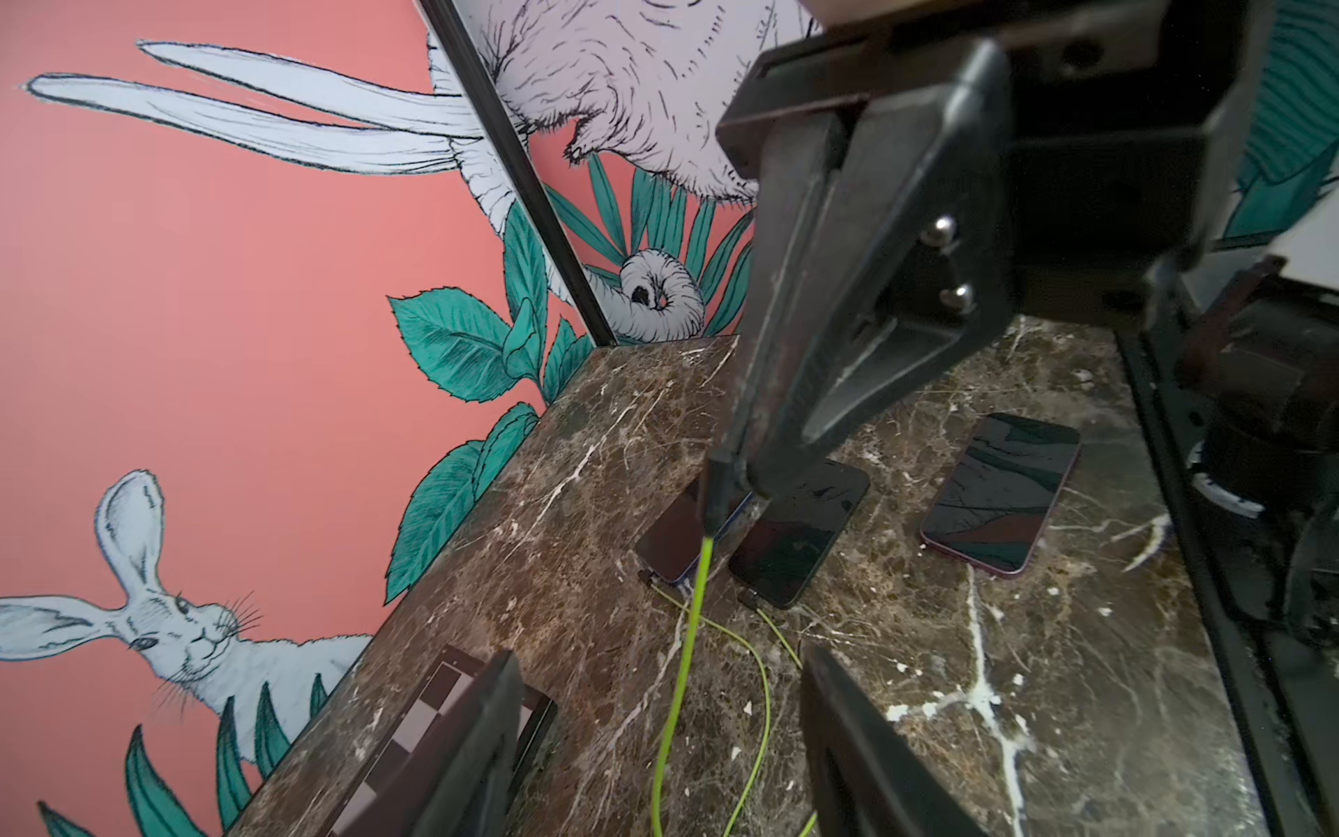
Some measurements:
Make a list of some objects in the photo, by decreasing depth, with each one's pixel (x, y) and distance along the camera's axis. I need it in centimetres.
black smartphone: [670, 547]; 47.3 cm
checkered board box: [443, 684]; 43.3 cm
black smartphone: [777, 559]; 41.7 cm
black smartphone: [990, 513]; 37.2 cm

